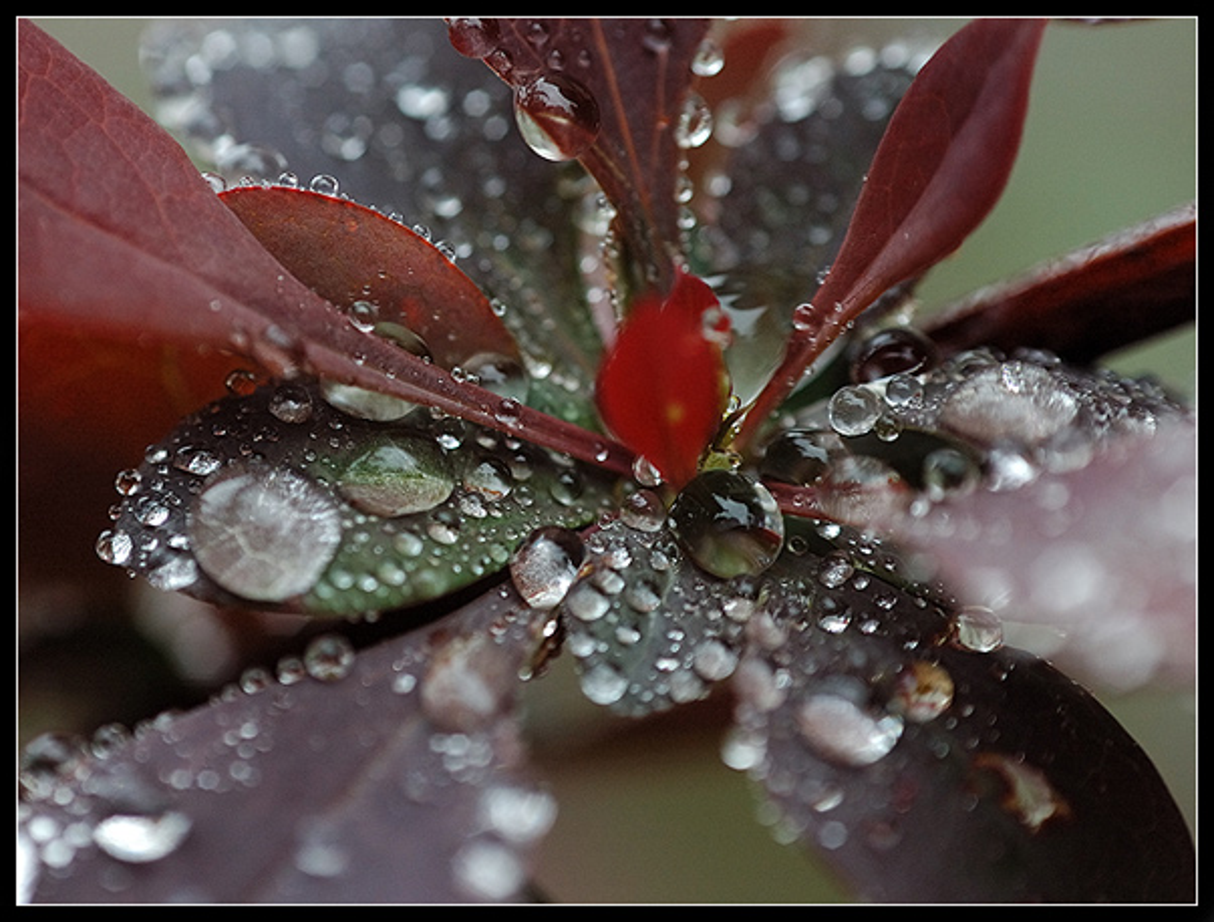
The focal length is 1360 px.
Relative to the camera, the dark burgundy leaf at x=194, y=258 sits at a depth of 0.04 m.
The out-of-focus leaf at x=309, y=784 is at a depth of 0.04 m.
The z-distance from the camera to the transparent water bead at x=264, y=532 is 0.04 m.
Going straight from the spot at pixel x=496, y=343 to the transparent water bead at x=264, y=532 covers 0.01 m.
